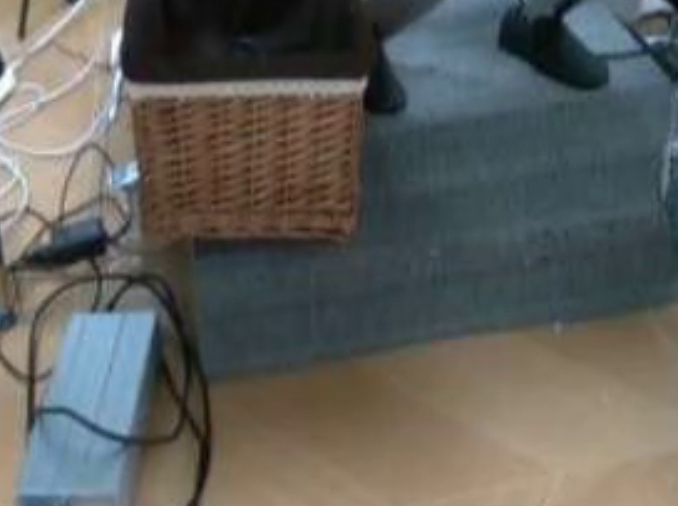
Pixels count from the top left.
Measured from the camera, the wicker basket at (244, 159) is 1037 millimetres away.
The longest visible dimension of the wicker basket at (244, 159) is 286 millimetres.
